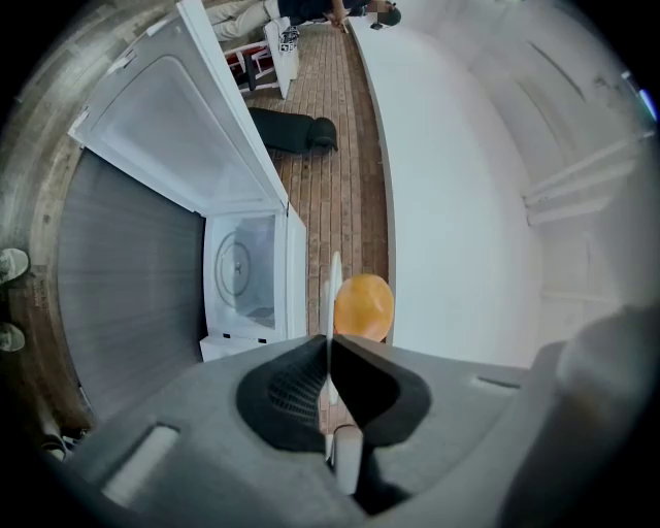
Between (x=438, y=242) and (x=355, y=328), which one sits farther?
(x=438, y=242)

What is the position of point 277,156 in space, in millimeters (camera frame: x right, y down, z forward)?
(-337, -677, 872)

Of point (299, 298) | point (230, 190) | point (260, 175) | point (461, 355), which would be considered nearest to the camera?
point (260, 175)

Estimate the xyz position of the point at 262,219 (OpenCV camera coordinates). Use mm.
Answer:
(-188, -115, 408)

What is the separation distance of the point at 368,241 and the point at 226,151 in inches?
31.20

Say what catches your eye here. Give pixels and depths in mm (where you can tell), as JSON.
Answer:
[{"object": "food", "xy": [364, 304], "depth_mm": 134}, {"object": "plate", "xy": [333, 277]}]

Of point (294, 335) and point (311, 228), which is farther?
point (311, 228)

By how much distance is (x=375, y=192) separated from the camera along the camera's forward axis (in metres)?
0.874

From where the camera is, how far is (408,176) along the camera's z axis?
737mm

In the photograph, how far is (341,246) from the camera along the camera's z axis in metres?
0.861

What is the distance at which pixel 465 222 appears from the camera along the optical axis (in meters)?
0.730

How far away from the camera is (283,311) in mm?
351

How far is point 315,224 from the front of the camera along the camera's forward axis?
2.829ft

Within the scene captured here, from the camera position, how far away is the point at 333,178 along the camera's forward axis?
87.5 cm

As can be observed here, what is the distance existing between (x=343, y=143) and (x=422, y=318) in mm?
1154

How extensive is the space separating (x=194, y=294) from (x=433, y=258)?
3.224ft

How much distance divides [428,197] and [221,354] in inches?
42.74

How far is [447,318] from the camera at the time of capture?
2.336ft
